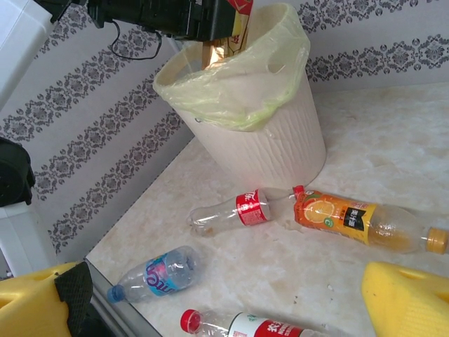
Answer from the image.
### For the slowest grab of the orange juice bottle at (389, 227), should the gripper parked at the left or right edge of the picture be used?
Left.

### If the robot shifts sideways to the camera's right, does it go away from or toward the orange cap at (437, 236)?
Toward.

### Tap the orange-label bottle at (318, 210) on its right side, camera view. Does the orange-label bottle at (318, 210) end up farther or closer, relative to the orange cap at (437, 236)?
Farther.

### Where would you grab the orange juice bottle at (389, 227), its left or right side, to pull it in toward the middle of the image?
Left.

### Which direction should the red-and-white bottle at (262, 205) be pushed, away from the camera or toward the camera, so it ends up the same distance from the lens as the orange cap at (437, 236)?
Toward the camera.

